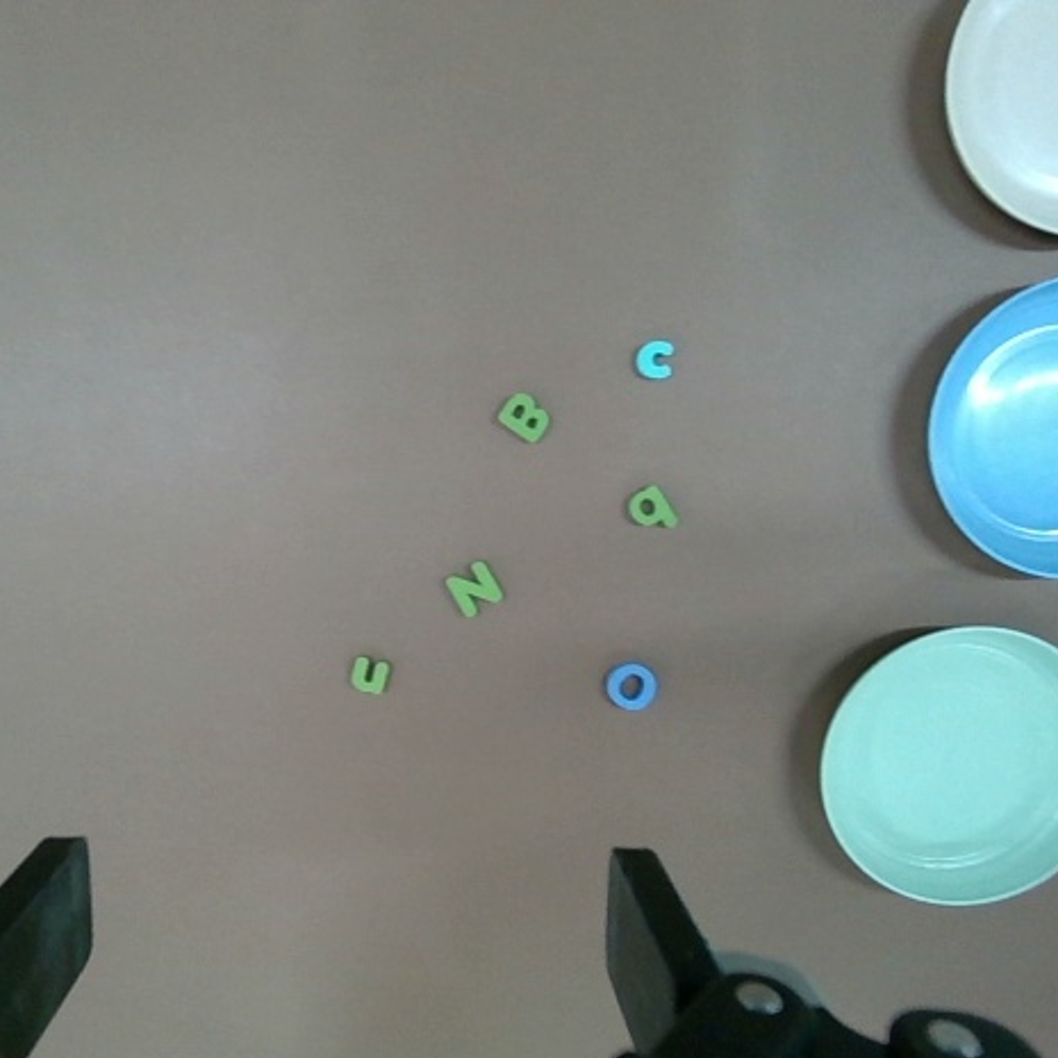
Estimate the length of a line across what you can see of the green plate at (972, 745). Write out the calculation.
Real span ≈ 19.5 cm
Opposite edges: (969, 629), (969, 904)
Apparent span = 904 - 629 = 275 px
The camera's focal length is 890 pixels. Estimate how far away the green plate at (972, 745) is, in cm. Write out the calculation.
Distance from the camera = focal length · real span / apparent span = 890 · 19.5 / 275 = 63.1 cm
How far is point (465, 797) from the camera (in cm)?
63.5
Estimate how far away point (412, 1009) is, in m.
0.656
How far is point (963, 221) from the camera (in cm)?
57.7
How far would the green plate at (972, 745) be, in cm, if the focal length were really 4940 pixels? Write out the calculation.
Distance from the camera = focal length · real span / apparent span = 4940 · 19.5 / 275 = 350.3 cm
